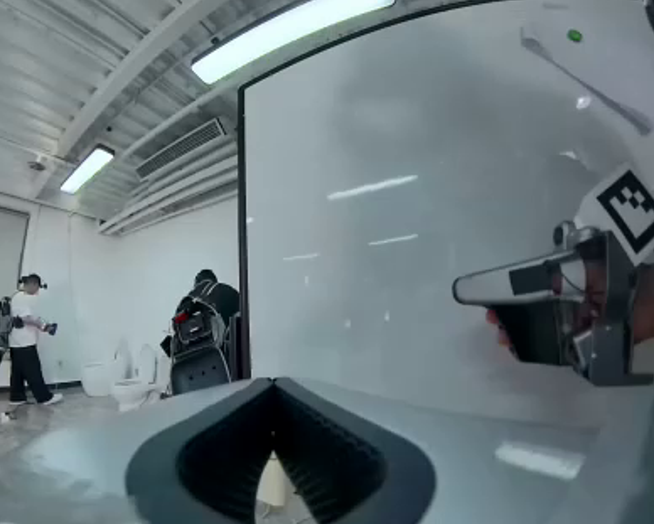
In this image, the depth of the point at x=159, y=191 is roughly 217.4cm.
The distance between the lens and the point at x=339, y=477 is 7.0cm.
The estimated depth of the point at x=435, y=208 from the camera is 37.3cm.
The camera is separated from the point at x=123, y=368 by 234.7cm.
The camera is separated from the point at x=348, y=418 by 7.6cm.
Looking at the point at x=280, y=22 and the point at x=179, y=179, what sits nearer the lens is the point at x=280, y=22.
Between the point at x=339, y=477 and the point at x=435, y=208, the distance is 37.1cm.
